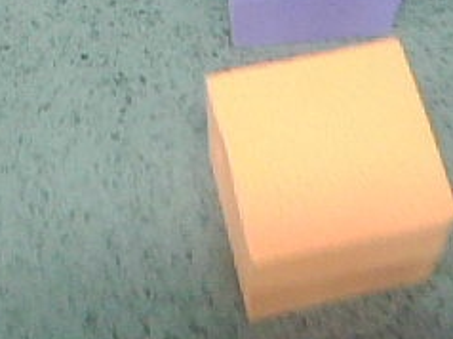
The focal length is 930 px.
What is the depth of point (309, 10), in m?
0.331
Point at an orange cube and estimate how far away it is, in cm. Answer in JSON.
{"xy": [332, 183], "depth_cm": 25.7}
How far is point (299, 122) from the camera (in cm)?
26.6
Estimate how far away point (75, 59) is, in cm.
35.0
